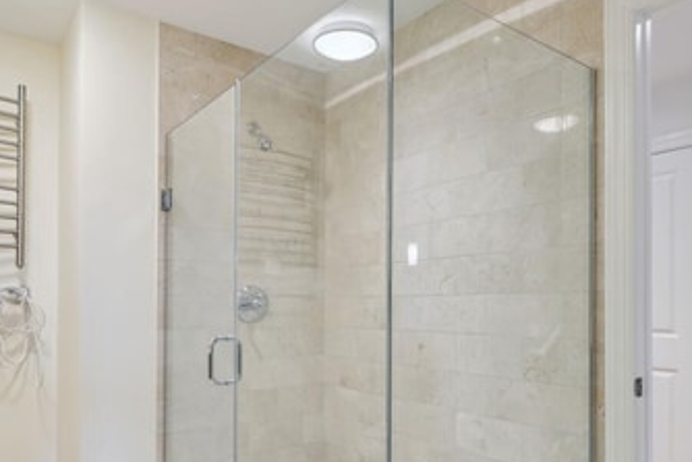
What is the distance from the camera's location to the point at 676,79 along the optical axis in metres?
3.23

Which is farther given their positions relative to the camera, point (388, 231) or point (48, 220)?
point (48, 220)

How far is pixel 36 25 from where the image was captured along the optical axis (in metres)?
2.62

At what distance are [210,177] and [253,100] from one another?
364 millimetres

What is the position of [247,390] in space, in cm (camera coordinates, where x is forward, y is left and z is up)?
(221, 40, -66)

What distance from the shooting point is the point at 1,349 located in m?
2.45

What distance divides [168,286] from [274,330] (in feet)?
1.84

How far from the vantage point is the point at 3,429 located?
7.94ft

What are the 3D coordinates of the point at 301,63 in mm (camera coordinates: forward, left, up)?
(2357, 180, 663)

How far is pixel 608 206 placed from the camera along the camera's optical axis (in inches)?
67.0

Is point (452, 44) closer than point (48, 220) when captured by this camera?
Yes

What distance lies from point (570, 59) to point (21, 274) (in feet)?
7.96

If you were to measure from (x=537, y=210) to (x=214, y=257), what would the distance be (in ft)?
4.27

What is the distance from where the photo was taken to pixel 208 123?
243 cm

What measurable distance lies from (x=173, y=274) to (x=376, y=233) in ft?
3.20

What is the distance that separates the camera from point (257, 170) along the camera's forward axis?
2345mm

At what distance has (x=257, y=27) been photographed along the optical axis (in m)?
2.67

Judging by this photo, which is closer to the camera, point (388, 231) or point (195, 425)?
point (388, 231)

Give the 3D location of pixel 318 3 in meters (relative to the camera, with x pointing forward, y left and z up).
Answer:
(2.47, 0.12, 0.94)

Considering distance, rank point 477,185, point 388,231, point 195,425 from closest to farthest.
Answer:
point 388,231 < point 477,185 < point 195,425

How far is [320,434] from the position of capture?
2.32 metres

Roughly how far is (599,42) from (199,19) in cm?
167

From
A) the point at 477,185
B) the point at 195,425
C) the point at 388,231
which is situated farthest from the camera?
the point at 195,425
